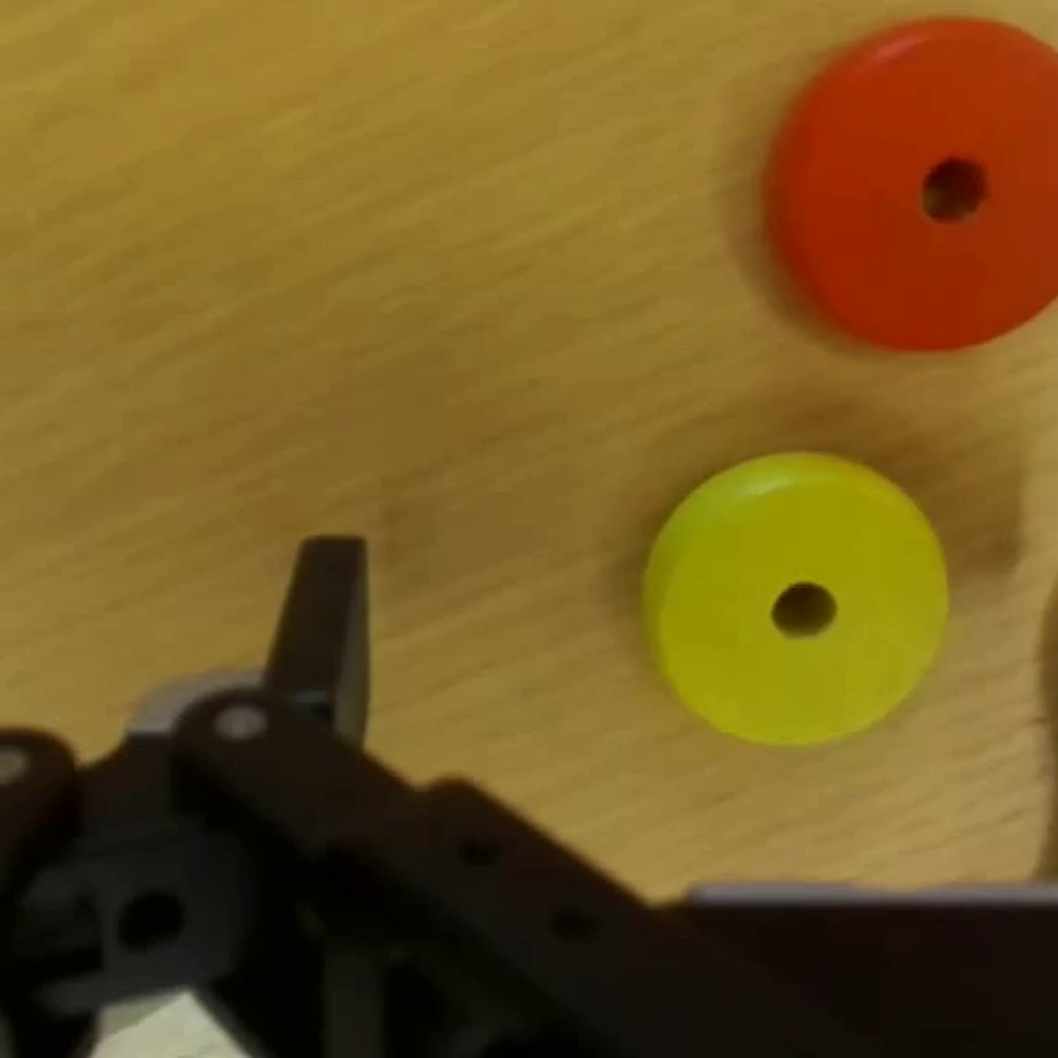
Query: Looking at the yellow disc at (798, 589), how wide is it?
Result: 3.7 cm.
Query: What is the true 3D distance from the yellow disc at (798, 589) to the red disc at (946, 163)?
Result: 5.5 cm.
